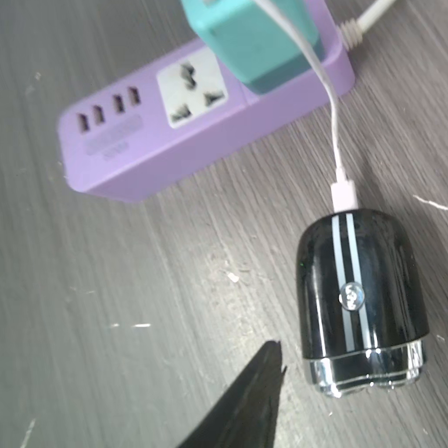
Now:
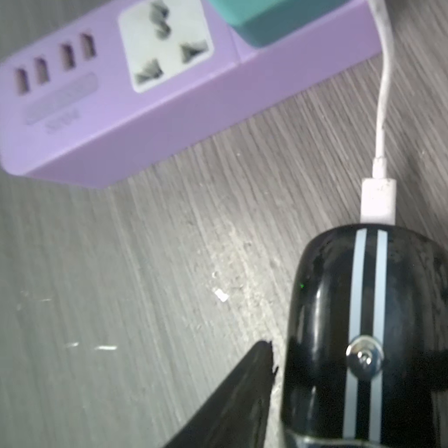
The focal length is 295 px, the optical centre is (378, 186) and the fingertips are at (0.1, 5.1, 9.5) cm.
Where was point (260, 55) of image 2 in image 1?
[262, 100]
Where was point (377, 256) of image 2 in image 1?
[348, 230]
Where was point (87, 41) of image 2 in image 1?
[133, 93]
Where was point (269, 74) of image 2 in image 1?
[268, 112]
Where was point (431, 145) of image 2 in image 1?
[387, 157]
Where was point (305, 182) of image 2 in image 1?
[295, 189]
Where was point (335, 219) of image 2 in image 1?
[318, 214]
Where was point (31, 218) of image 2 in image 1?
[77, 228]
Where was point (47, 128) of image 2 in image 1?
[104, 156]
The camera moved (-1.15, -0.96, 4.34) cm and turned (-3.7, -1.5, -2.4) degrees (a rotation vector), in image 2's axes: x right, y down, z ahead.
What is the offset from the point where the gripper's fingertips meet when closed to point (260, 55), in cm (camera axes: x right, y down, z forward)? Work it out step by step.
In image 1: (262, 100)
Lens distortion: small
Corrected for the turn = (262, 100) rotated by (3.7, 1.5, 2.4) degrees = (273, 75)
Shift in y = 75 - 55 = 20 px
Pixels from centre = 75 - 186 = -111 px
Depth = (focal length * move down - pixels from centre * move ahead) / shift = (295 * (-0.96) - (-111) * 4.34) / 20 = (-283.2 - (-481.74)) / 20 = 198.54 / 20 = 9.9 cm
Right of the camera ≈ -4.0 cm
Down from the camera ≈ -4.1 cm
Offset = (right, down, depth) - fingertips = (-4.0, -4.1, 9.9) - (0.1, 5.1, 9.5) = (-4.1, -9.2, 0.4) cm
If I closed now, would that point be between the fingertips? no
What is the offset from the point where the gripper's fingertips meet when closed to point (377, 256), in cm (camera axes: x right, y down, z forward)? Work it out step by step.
In image 1: (348, 230)
Lens distortion: small
Corrected for the turn = (348, 230) rotated by (3.7, 1.5, 2.4) degrees = (355, 209)
Shift in y = 209 - 256 = -47 px
Pixels from centre = 209 - 186 = 23 px
Depth = (focal length * move down - pixels from centre * move ahead) / shift = (295 * (-0.96) - 23 * 4.34) / (-47) = (-283.2 - 99.82) / (-47) = -383.02 / (-47) = 8.1 cm
Right of the camera = (x - centre x) * depth / focal length = (377 - 378) * 8.1 / 295 = 0.0 cm
Down from the camera = (y - centre y) * depth / focal length = (256 - 186) * 8.1 / 295 = 1.9 cm
Offset = (right, down, depth) - fingertips = (0.0, 1.9, 8.1) - (0.1, 5.1, 9.5) = (-0.1, -3.2, -1.4) cm
If I closed now, would that point be between the fingertips? no
